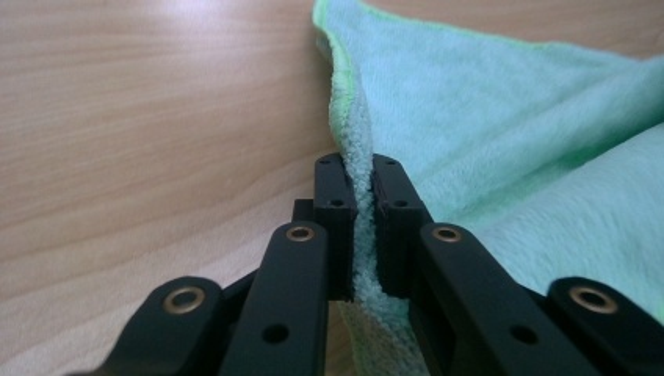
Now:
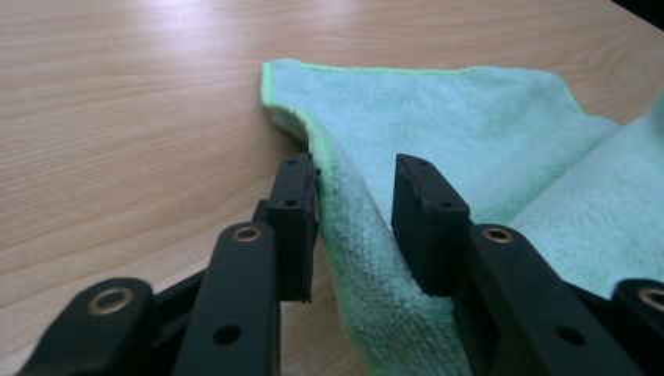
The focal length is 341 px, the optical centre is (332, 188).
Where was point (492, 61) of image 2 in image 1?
[550, 37]
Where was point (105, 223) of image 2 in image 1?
[96, 211]
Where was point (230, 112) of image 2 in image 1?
[252, 81]
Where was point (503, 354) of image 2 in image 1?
on the gripper
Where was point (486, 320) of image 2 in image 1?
on the gripper
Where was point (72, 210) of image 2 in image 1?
[55, 194]
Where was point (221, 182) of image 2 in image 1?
[240, 165]
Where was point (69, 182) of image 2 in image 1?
[53, 158]
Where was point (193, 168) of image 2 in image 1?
[206, 146]
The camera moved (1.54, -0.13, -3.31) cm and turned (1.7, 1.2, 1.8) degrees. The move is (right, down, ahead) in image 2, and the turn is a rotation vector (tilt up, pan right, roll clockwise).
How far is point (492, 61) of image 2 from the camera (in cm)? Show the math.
Same point in image 1: (550, 37)
Lens distortion: small
Corrected for the turn = (550, 37) rotated by (-1.7, -1.2, -1.8) degrees = (533, 44)
Shift in x = 533 - 492 = 41 px
Pixels from centre = 533 - 332 = 201 px
Depth = (focal length * move right - pixels from centre * move ahead) / shift = (341 * 1.54 - 201 * (-3.31)) / 41 = (525.14 - (-665.31)) / 41 = 1190.45 / 41 = 29.0 cm
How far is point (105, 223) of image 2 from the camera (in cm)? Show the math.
Same point in image 1: (96, 211)
Lens distortion: small
Corrected for the turn = (96, 211) rotated by (-1.7, -1.2, -1.8) degrees = (86, 229)
Shift in x = 86 - 105 = -19 px
Pixels from centre = 86 - 332 = -246 px
Depth = (focal length * move right - pixels from centre * move ahead) / shift = (341 * 1.54 - (-246) * (-3.31)) / (-19) = (525.14 - 814.26) / (-19) = -289.12 / (-19) = 15.2 cm
